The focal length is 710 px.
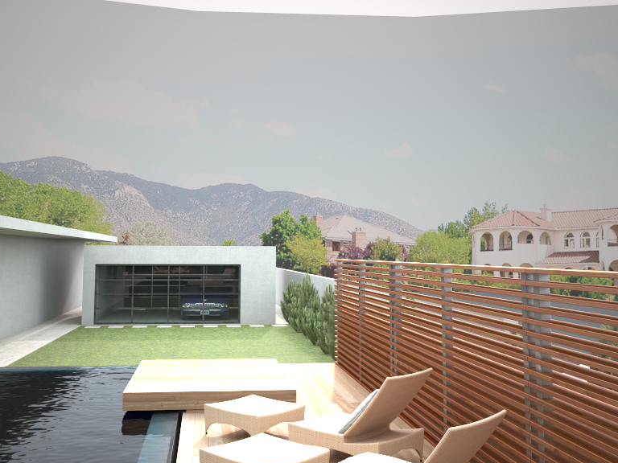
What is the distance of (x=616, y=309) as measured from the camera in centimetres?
394

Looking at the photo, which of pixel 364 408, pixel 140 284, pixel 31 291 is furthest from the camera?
pixel 140 284

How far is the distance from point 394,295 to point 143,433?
10.6ft

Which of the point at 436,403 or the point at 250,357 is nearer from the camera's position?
the point at 436,403

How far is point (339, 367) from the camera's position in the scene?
461 inches

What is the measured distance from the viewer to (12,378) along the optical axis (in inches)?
413

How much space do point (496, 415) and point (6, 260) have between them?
61.3 ft

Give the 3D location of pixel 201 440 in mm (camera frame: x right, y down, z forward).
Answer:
(-1058, 2051, 7115)

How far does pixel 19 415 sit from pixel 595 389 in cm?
639

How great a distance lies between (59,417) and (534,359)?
5.48m

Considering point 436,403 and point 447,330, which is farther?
point 436,403

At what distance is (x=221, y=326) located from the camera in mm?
24773

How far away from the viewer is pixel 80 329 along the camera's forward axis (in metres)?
23.6

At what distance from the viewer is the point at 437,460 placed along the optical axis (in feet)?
14.4

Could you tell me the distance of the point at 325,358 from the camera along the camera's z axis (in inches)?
669

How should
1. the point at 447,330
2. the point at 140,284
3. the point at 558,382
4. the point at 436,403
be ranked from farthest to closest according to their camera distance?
the point at 140,284 → the point at 436,403 → the point at 447,330 → the point at 558,382

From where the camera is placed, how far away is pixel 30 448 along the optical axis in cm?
678

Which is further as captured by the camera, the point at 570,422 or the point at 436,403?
the point at 436,403

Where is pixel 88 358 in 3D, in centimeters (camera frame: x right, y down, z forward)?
(-518, 298, 1681)

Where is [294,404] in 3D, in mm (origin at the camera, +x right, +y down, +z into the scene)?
(-149, 1775, 7458)

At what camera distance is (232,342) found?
20.1 m

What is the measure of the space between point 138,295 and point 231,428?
18.4 meters

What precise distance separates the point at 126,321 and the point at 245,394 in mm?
17763
